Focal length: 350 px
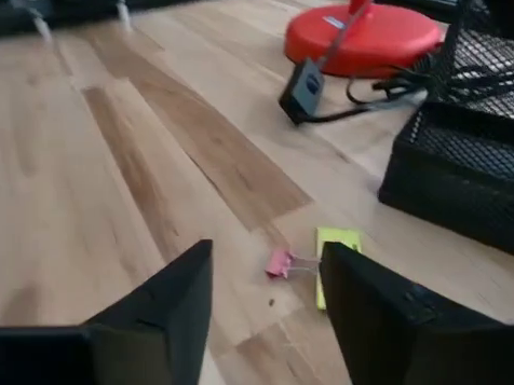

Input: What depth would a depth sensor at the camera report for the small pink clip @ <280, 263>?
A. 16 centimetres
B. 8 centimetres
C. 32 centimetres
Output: A. 16 centimetres
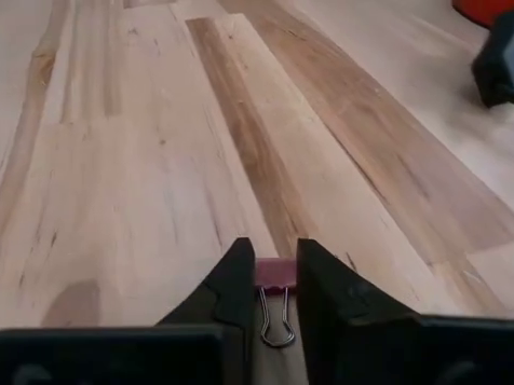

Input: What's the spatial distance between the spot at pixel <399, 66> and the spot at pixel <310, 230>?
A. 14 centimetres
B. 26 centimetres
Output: A. 14 centimetres
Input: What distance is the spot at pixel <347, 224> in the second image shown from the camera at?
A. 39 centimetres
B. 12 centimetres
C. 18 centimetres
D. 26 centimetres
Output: B. 12 centimetres
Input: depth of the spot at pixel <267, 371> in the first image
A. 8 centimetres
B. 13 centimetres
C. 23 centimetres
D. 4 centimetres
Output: B. 13 centimetres
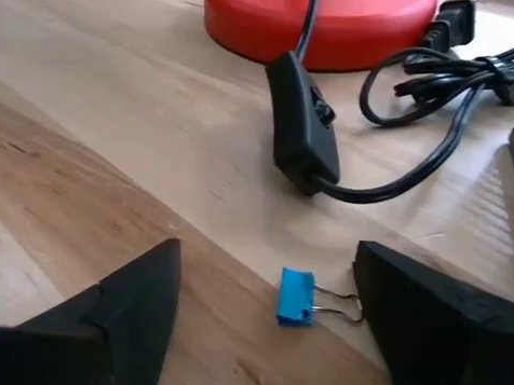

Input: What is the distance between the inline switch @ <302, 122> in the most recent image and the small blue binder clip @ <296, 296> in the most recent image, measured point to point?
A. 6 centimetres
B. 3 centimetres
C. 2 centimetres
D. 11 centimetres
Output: A. 6 centimetres
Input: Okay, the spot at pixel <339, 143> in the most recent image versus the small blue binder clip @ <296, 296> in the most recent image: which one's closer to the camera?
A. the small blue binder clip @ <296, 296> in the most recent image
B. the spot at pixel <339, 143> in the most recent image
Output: A. the small blue binder clip @ <296, 296> in the most recent image
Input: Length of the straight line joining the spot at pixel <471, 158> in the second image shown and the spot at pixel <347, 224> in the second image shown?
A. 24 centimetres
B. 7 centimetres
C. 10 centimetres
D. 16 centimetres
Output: B. 7 centimetres
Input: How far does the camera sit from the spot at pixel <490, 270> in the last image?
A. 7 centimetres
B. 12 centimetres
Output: B. 12 centimetres
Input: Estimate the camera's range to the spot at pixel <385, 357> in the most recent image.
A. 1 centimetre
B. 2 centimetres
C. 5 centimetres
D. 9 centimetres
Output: D. 9 centimetres
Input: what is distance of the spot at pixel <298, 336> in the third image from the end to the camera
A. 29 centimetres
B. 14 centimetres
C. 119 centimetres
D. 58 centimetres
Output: B. 14 centimetres
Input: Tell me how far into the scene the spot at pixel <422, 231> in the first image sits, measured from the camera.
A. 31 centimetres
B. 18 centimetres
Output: B. 18 centimetres
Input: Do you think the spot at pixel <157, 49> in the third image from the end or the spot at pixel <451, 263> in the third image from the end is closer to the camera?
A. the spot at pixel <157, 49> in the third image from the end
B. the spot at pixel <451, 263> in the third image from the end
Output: B. the spot at pixel <451, 263> in the third image from the end
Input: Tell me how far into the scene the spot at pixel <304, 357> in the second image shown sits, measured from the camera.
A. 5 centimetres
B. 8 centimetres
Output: B. 8 centimetres
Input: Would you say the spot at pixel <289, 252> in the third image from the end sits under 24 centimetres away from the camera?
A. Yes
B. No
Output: A. Yes
